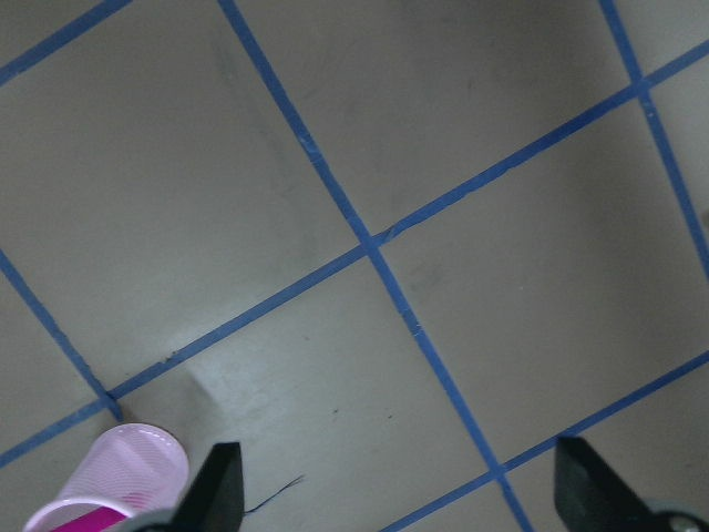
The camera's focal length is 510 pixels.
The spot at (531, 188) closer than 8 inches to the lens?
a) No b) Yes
a

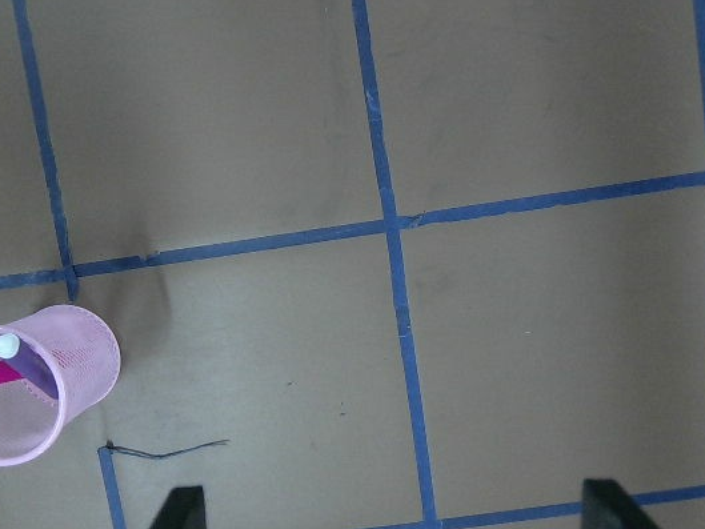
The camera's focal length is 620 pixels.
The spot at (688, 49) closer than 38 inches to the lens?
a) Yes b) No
a

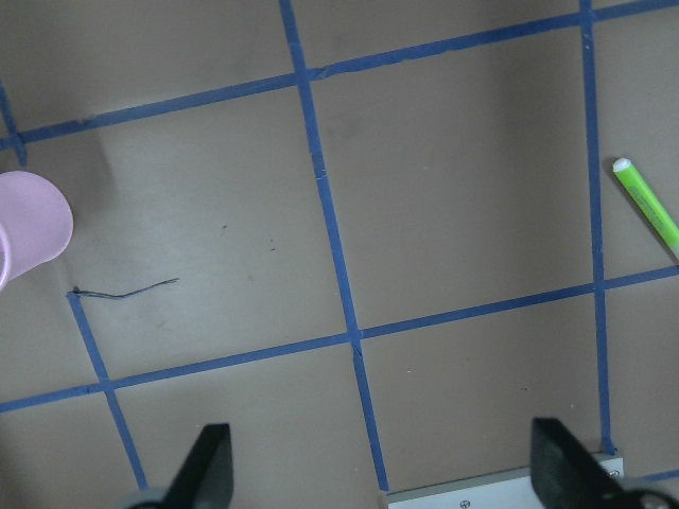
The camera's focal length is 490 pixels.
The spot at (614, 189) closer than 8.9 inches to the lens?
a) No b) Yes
a

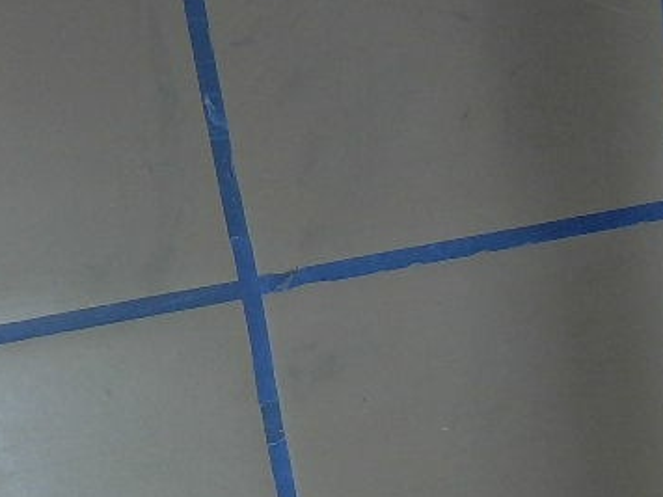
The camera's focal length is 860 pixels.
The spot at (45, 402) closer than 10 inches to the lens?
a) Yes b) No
b

